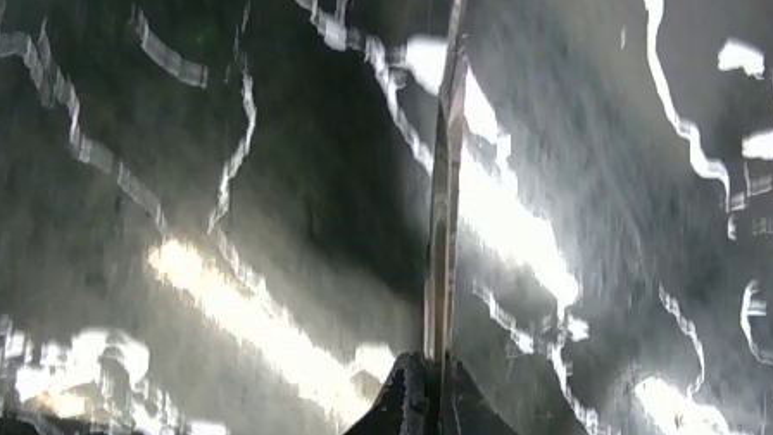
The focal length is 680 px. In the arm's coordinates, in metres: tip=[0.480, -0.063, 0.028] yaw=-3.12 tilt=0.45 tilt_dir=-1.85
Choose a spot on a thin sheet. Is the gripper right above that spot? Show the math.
Thin sheet: pixel (439, 204)
Spot straight below the gripper: (424, 328)
Offset right in the picture ≈ 0.004 m
Offset up in the picture ≈ 0.032 m
Picture right, in the arm's axes = (cos(yaw), sin(yaw)) = (cos(-3.12), sin(-3.12)) = (-1.000, -0.022)
Picture up, in the arm's axes = (-sin(yaw), cos(yaw)) = (0.022, -1.000)
Move = offset right × picture right + offset up × picture up = 0.004 × (-1.000, -0.022) + 0.032 × (0.022, -1.000) = (-0.003, -0.032) m
Goal = tip + move = (0.480, -0.063) + (-0.003, -0.032) = (0.477, -0.095) m
Length of the move = √((-0.003)² + (-0.032)²) = 0.032 m
Lined up (within 0.02 m)? 0.032 ≥ 0.02, so no
